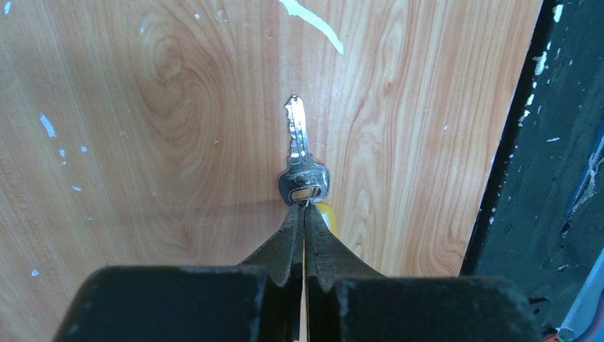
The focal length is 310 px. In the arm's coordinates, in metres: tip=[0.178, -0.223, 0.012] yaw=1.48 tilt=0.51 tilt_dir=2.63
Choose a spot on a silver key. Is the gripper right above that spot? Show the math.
Silver key: at (303, 182)
Spot straight below the gripper: (301, 203)
Error right in the picture: about 0.000 m
Error up in the picture: about 0.014 m
Picture right, in the arm's axes = (cos(yaw), sin(yaw)) = (cos(1.48), sin(1.48)) = (0.091, 0.996)
Picture up, in the arm's axes = (-sin(yaw), cos(yaw)) = (-0.996, 0.091)
Move = error right * picture right + error up * picture up = 0.000 * (0.091, 0.996) + 0.014 * (-0.996, 0.091) = (-0.014, 0.001) m
Goal = tip + move = (0.178, -0.223) + (-0.014, 0.001) = (0.164, -0.222) m
Length of the move = sqrt((-0.014)^2 + 0.001^2) = 0.014 m
Lined up (within 0.02 m)? 0.014 < 0.02, so yes
